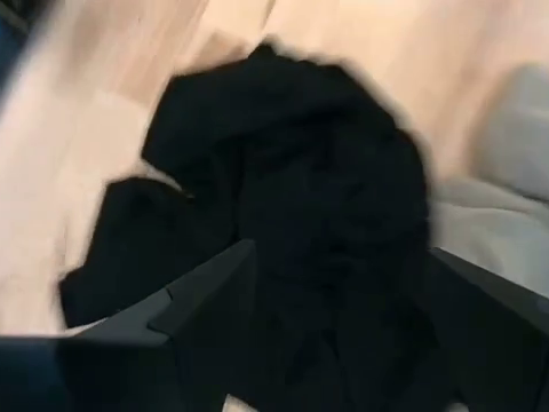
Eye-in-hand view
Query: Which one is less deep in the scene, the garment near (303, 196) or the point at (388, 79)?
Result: The garment near (303, 196).
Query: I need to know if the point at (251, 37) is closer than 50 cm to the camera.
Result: Yep.
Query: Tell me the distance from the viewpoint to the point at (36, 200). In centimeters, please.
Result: 28.2 cm.
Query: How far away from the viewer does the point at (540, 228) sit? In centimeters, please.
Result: 26.0 cm.
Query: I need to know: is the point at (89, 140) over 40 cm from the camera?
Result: Nope.
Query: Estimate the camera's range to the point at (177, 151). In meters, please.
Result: 0.261 m.
